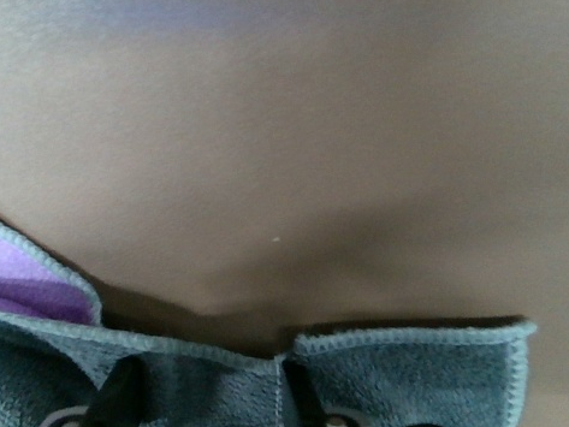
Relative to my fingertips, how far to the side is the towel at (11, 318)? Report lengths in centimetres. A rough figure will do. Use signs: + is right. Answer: -7
